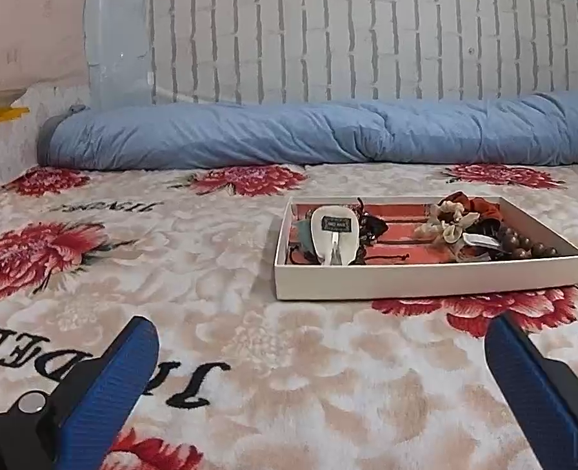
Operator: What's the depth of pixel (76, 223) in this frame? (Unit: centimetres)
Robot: Looks like 59.1 cm.
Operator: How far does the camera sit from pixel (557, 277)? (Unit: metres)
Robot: 0.343 m.
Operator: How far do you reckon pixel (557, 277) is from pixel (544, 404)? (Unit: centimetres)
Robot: Best guess: 34.9 cm.
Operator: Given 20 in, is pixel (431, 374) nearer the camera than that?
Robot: Yes.
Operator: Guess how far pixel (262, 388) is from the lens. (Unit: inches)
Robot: The camera is 10.0 in from pixel (262, 388).
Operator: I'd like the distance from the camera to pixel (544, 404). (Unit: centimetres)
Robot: Roughly 7.0 cm from the viewpoint.
